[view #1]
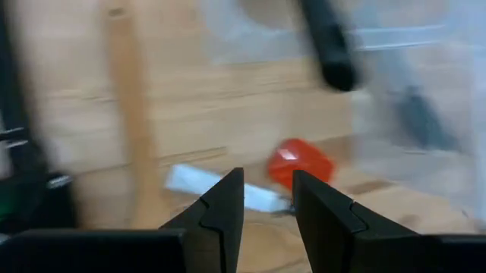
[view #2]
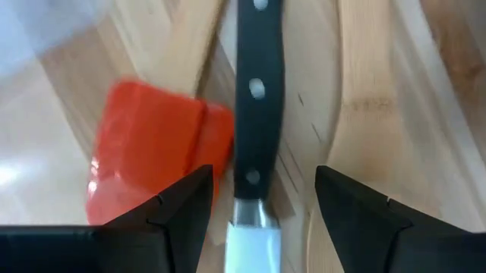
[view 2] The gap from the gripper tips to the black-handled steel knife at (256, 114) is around 1.2 inches.
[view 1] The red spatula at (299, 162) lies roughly 8.7 inches from the fingertips.
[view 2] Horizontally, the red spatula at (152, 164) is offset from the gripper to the left.
